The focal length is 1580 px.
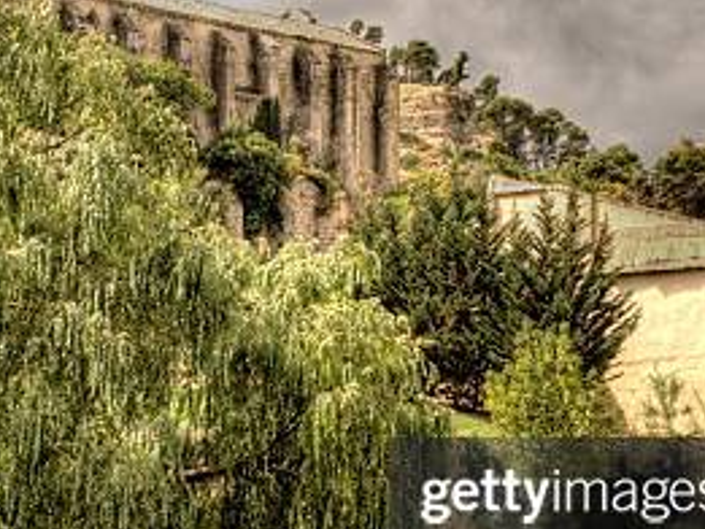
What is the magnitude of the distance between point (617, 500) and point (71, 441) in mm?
27280

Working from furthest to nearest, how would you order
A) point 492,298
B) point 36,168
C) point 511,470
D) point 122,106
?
point 492,298 → point 511,470 → point 122,106 → point 36,168

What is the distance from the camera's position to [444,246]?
49.5 m

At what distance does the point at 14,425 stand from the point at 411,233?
1382 inches

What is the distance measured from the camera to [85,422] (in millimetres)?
16888

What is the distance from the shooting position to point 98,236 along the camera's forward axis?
17655 mm

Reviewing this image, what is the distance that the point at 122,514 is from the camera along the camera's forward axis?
16.6 m

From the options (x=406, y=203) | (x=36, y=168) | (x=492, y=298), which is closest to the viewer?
(x=36, y=168)

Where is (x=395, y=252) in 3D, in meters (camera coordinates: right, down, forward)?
(1.36, -0.38, 50.45)

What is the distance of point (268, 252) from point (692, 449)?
1241 inches

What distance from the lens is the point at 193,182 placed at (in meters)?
25.2

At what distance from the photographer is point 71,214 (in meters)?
17.8

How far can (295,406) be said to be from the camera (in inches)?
777

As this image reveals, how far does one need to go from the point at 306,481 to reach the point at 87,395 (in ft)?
12.0

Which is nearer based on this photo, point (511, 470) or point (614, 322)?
point (511, 470)

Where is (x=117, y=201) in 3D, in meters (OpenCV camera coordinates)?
(-2.69, -0.73, 17.97)

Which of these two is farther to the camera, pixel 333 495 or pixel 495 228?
pixel 495 228

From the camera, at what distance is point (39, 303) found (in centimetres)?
1733

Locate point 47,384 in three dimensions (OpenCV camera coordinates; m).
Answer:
(-3.25, 1.28, 16.60)

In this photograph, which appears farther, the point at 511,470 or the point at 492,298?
the point at 492,298

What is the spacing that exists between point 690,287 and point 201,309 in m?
41.6

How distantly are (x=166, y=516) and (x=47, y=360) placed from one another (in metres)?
2.23

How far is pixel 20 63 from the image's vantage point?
19341 millimetres
